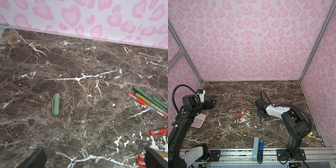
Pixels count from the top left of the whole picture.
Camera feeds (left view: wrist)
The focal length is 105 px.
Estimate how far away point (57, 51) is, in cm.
38.7
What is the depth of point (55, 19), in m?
0.415
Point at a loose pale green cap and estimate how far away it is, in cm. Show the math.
Position in the image: (55, 104)
Edges: (55, 115), (56, 93)
Span in the image = sqrt((56 - 55)^2 + (115 - 93)^2) = 22 px
Actual span: about 5.9 cm
Depth = focal length * actual span / span in the image = 105 * 5.9 / 22 = 28.2 cm
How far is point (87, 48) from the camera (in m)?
0.430
